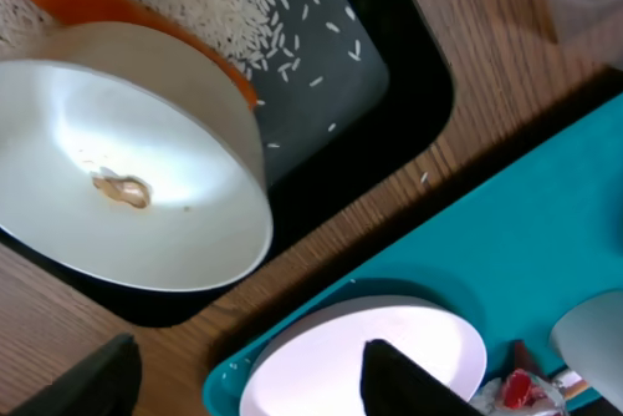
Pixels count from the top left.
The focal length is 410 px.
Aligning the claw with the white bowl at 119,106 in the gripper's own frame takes 6 cm left and 4 cm up.
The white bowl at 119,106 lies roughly 13 cm from the fingertips.
